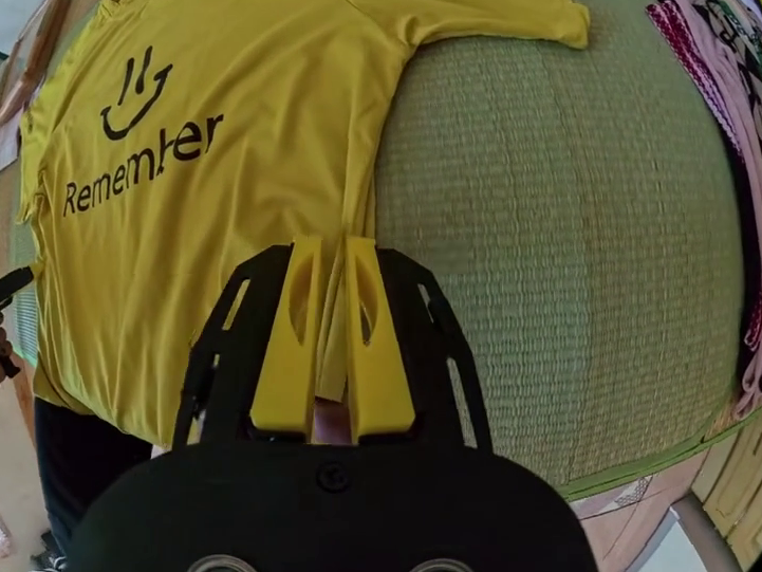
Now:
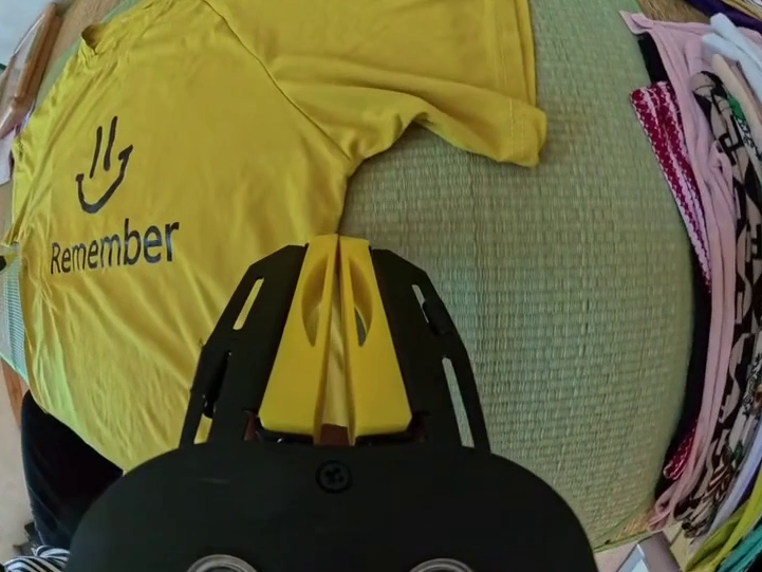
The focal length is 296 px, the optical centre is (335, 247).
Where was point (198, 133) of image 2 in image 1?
[253, 37]
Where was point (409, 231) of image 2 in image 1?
[490, 95]
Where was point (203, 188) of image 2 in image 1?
[262, 80]
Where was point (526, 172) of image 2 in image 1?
[581, 54]
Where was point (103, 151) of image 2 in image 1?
[134, 79]
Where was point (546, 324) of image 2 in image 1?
[627, 181]
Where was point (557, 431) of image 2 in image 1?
[656, 299]
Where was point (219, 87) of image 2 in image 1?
out of view
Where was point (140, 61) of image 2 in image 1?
out of view
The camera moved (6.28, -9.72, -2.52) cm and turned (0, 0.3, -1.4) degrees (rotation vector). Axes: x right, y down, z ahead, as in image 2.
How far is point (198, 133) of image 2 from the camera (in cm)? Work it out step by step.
Same point in image 1: (253, 37)
Lens distortion: too large to triangulate
Estimated depth ≈ 27.4 cm
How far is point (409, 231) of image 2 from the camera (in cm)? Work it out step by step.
Same point in image 1: (490, 95)
Lens distortion: too large to triangulate
Estimated depth ≈ 21.1 cm
